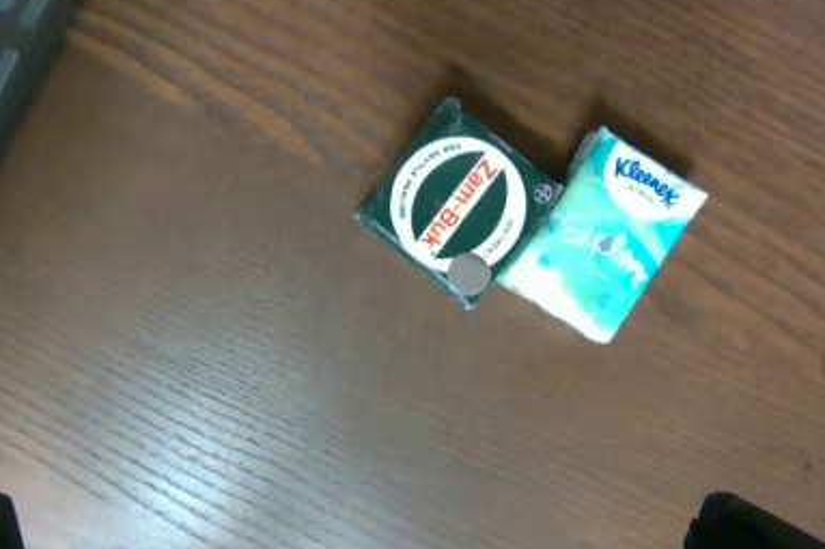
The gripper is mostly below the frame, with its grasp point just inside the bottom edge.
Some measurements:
The green tin near x=457, y=205 on the left side of the tool?
=> No
In which lateral direction, left or right, does the teal tissue pack near x=608, y=240 sit relative to the gripper?
=> right
Estimate how much forward motion is left before the fingertips come level with the green tin near x=457, y=205. Give it in mm.
=> 200
Estimate the distance between the camera and the teal tissue pack near x=608, y=240. Give it in mm.
=> 279
